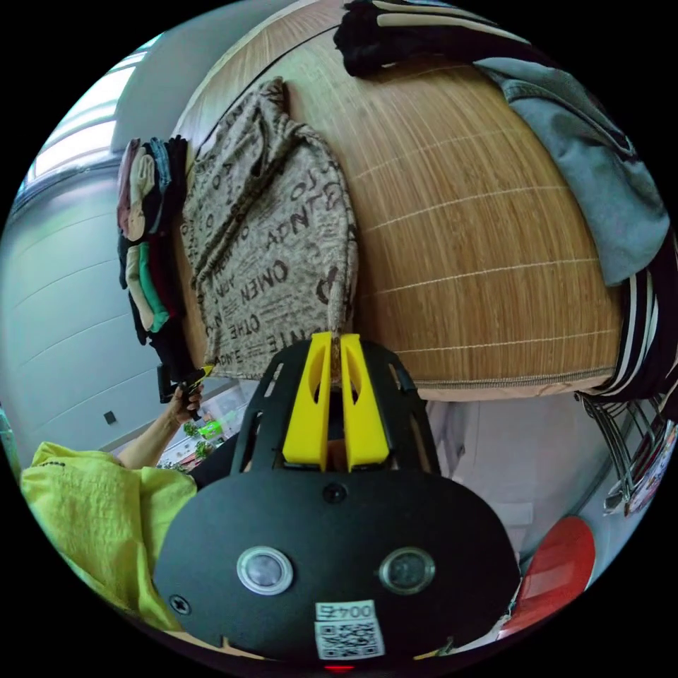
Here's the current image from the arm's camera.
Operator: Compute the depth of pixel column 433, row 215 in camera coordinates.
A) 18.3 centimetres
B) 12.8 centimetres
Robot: A) 18.3 centimetres
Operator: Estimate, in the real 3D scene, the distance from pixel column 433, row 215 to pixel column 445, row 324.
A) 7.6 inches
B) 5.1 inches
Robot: B) 5.1 inches
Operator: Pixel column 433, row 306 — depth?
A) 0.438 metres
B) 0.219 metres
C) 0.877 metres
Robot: B) 0.219 metres
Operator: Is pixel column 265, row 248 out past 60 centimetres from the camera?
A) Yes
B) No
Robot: B) No
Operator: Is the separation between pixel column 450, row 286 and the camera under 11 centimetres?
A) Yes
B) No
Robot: B) No
